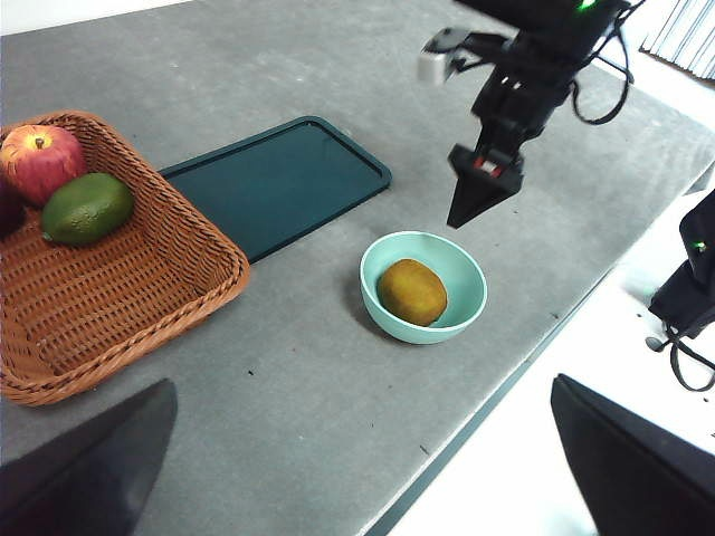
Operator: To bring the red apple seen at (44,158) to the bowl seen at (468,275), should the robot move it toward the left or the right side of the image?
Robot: right
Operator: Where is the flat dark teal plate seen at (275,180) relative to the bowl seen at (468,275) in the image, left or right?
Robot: left
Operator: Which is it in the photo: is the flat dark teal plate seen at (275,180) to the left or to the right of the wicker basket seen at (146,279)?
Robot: right
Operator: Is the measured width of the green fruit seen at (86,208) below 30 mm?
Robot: no
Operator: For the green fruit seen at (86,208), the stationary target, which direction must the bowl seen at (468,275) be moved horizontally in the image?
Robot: left
